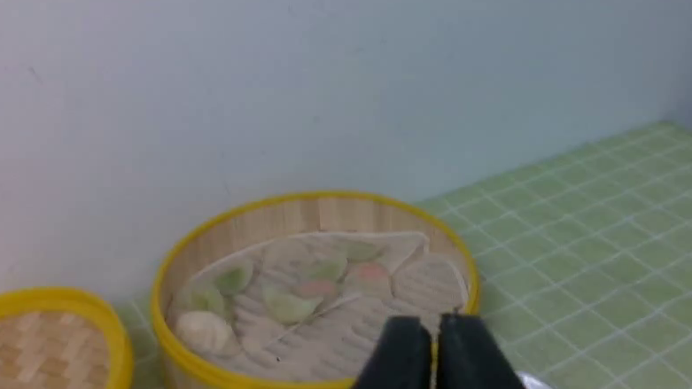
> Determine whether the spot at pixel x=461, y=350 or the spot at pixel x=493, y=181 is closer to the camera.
The spot at pixel x=461, y=350
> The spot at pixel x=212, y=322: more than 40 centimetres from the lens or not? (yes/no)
Yes
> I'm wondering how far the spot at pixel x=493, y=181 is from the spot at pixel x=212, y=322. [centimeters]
About 40 centimetres
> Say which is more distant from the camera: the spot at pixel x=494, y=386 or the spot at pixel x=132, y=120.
The spot at pixel x=132, y=120
